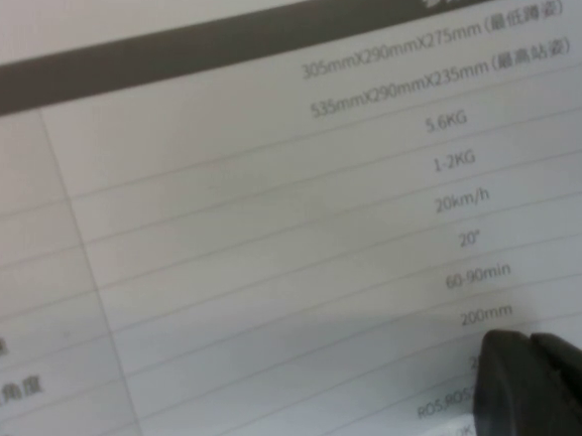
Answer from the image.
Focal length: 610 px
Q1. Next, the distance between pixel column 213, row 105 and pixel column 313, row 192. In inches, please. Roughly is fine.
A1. 1 in.

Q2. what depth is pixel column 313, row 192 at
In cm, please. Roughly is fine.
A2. 11 cm.

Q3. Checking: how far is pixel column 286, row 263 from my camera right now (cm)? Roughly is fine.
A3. 11 cm.

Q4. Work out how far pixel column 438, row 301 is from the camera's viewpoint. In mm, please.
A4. 113 mm.

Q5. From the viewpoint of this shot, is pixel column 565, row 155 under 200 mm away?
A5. Yes.

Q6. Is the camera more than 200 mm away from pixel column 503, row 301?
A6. No.

